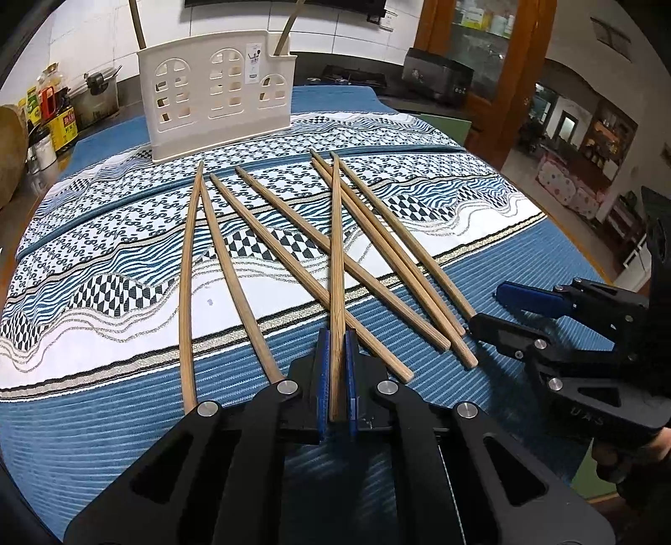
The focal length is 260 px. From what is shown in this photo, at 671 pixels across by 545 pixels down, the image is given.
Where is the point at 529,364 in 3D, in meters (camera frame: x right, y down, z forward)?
(0.097, 0.047, 0.098)

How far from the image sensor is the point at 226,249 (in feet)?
0.539

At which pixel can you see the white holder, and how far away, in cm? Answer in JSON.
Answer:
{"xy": [218, 95], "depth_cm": 21.8}

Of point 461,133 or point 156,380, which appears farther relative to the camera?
point 461,133

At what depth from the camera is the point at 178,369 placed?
10.7 centimetres

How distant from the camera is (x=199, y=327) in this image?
0.410 ft

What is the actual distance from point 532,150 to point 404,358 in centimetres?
558.0

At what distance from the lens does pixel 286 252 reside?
0.164 meters

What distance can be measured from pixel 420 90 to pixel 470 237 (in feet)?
3.536

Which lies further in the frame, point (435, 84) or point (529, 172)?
point (529, 172)

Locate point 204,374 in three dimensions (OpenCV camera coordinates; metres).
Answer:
(-0.067, 0.051, 0.109)

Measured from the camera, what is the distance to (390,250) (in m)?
0.178

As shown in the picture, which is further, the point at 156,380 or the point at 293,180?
the point at 293,180

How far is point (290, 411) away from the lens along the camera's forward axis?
70mm

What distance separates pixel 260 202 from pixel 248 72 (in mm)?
175

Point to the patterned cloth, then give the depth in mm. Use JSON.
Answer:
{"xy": [482, 218], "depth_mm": 239}

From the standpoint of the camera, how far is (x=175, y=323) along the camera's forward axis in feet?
0.403

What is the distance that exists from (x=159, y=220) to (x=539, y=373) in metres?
0.273

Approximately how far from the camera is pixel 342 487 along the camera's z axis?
8.5 centimetres
